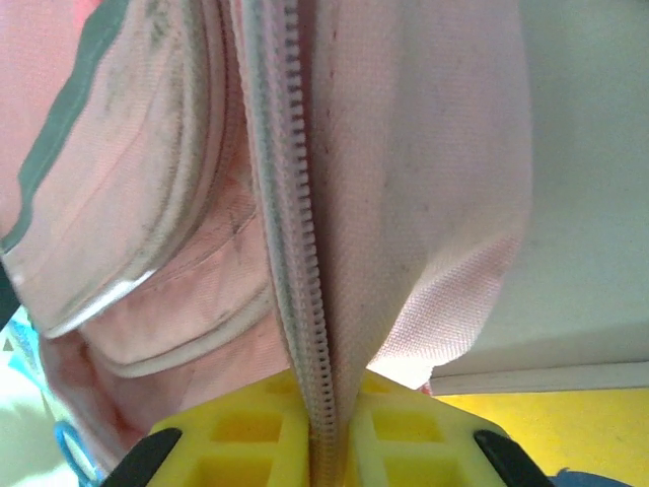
Say the depth of point (298,211). In inches, please. Format: JSON

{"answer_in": 2.4}

How far away does point (331,299) sit from the point where this was shot? In inches, please. Format: JSON

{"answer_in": 2.6}

Measure point (331,299) to point (141,177), straight line. In inches, please. Format: JSON

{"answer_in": 3.3}

Point (602,159) from point (648,318), distance? In inches, please. Format: JSON

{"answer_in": 1.7}

Order point (357,150) and point (607,393) by distance to the camera: which is closest? Format: JSON

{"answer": "point (357,150)"}

Compute the depth of point (648,318) in camera coordinates. In inches, please. Format: JSON

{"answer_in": 4.1}

depth check: point (602,159) beyond point (141,177)? Format: JSON

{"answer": false}

distance from point (298,211) to point (607,393)? In inches, please. Format: JSON

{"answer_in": 4.0}

